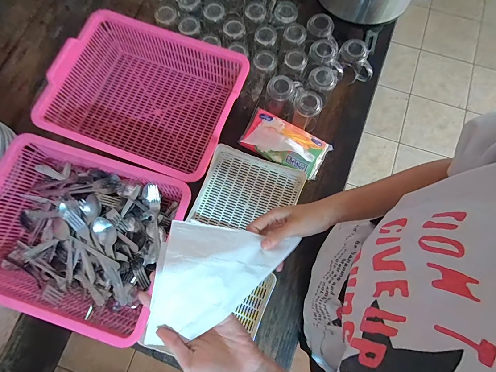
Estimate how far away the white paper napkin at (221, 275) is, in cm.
32.2
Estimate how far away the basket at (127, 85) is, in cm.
63.8
